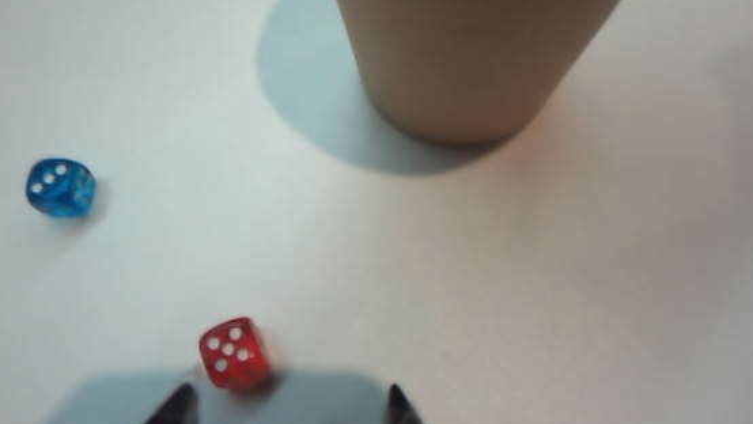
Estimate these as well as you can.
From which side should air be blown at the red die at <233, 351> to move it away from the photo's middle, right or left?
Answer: right
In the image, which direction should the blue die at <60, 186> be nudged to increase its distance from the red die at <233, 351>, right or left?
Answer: left
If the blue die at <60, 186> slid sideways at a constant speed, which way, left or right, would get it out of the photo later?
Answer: right
